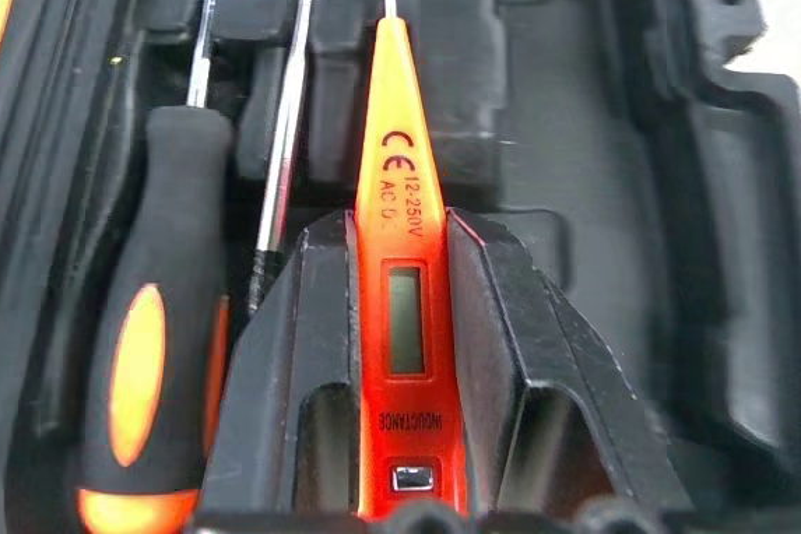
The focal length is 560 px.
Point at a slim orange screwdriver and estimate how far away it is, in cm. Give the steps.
Position in the image: (399, 214)
Opposite edges: (357, 233), (446, 232)
Size in pixels = sqrt((446 - 357)^2 + (233 - 232)^2) = 89 px
True size ≈ 1.5 cm
Depth = focal length * true size / size in pixels = 560 * 1.5 / 89 = 9.4 cm
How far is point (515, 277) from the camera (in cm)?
7.3
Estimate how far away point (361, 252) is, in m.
0.09
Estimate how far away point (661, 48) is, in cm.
11.9
